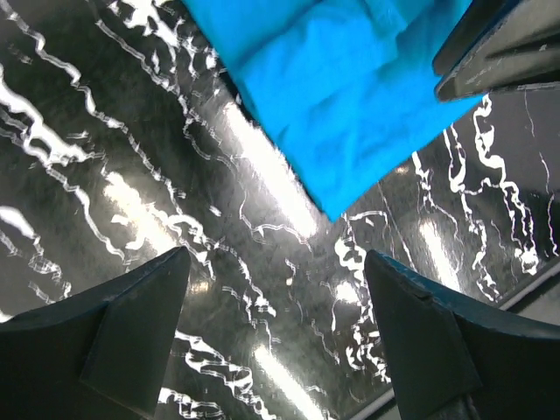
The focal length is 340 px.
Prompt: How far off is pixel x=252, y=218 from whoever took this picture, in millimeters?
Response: 278mm

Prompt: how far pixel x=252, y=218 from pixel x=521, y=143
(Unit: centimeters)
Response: 28cm

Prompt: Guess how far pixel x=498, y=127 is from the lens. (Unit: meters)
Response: 0.32m

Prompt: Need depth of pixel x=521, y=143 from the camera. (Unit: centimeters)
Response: 34cm

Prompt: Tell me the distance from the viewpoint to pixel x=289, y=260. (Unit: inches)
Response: 12in

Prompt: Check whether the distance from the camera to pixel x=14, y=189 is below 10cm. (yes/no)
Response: no

